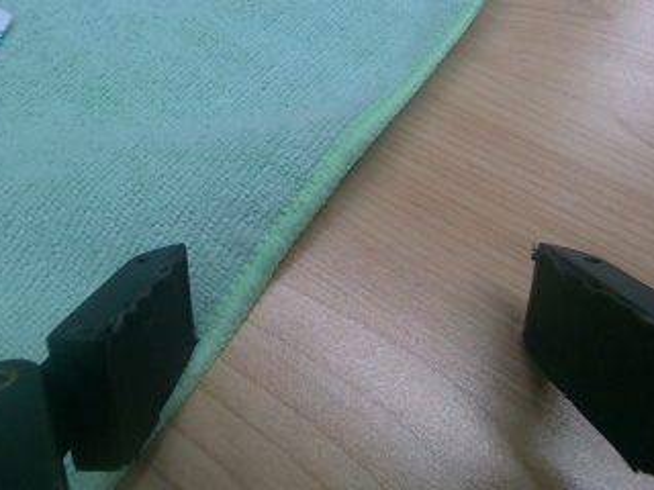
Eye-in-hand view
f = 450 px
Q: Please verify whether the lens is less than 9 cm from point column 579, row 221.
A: no
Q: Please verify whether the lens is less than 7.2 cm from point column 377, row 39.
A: no
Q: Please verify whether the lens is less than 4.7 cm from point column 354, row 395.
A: no
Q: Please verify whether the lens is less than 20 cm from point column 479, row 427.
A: yes
